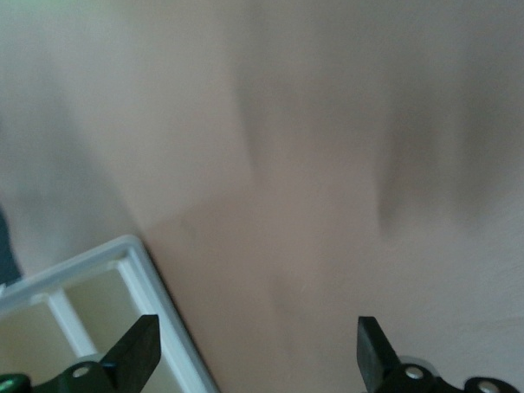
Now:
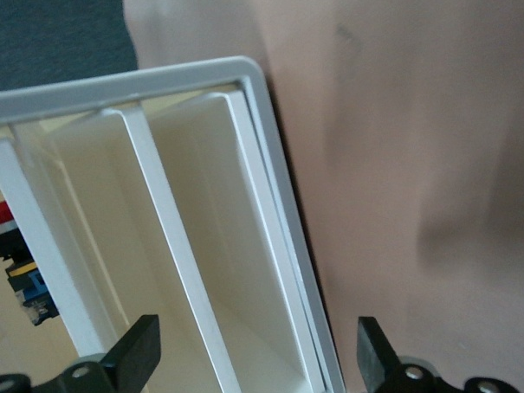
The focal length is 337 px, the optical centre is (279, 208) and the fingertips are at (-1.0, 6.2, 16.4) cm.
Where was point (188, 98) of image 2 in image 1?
[91, 273]
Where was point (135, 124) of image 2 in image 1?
[58, 299]
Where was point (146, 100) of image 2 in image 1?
[64, 282]
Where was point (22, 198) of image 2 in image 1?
out of view
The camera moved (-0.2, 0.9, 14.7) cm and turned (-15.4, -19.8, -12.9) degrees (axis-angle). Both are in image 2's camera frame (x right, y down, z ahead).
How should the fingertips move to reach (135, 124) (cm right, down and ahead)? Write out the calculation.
Same point in image 1: (58, 299)
Lens distortion: small
Without the rotation = (58, 299) rotated by (15.4, 19.8, 12.9) degrees = (198, 169)
Parallax in x = 198 - 135 = 63 px
Pixels from centre = 198 - 279 = -81 px
Depth = (focal length * move right - pixels from centre * move ahead) / parallax = (337 * (-0.2) - (-81) * 14.7) / 63 = (-67.4 - (-1190.7)) / 63 = 1123.3 / 63 = 17.8 cm
Right of the camera = (x - centre x) * depth / focal length = (135 - 279) * 17.8 / 337 = -7.6 cm
Down from the camera = (y - centre y) * depth / focal length = (124 - 208) * 17.8 / 337 = -4.4 cm
From the fingertips = (right, down, depth) - fingertips = (-7.6, -4.4, 17.8) - (-1.0, 6.2, 16.4) = (-6.6, -10.6, 1.4) cm
Between the fingers? no
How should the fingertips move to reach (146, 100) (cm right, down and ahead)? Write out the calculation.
Same point in image 1: (64, 282)
Lens distortion: small
Without the rotation = (64, 282) rotated by (15.4, 19.8, 12.9) degrees = (203, 156)
Parallax in x = 203 - 146 = 57 px
Pixels from centre = 203 - 279 = -76 px
Depth = (focal length * move right - pixels from centre * move ahead) / parallax = (337 * (-0.2) - (-76) * 14.7) / 57 = (-67.4 - (-1117.2)) / 57 = 1049.8 / 57 = 18.4 cm
Right of the camera = (x - centre x) * depth / focal length = (146 - 279) * 18.4 / 337 = -7.3 cm
Down from the camera = (y - centre y) * depth / focal length = (100 - 208) * 18.4 / 337 = -5.9 cm
From the fingertips = (right, down, depth) - fingertips = (-7.3, -5.9, 18.4) - (-1.0, 6.2, 16.4) = (-6.3, -12.1, 2.0) cm
Between the fingers? no
